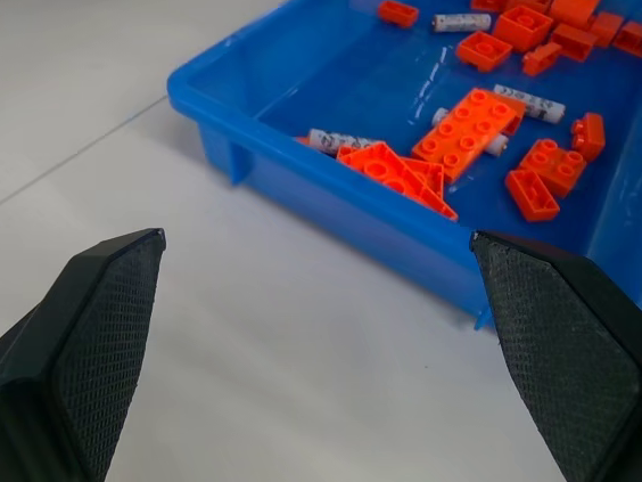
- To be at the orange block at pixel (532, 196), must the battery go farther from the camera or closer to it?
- Closer.
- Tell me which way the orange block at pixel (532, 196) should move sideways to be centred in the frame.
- Left.
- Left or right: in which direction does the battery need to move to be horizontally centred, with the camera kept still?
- Left.
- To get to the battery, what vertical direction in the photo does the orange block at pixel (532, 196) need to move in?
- Up.
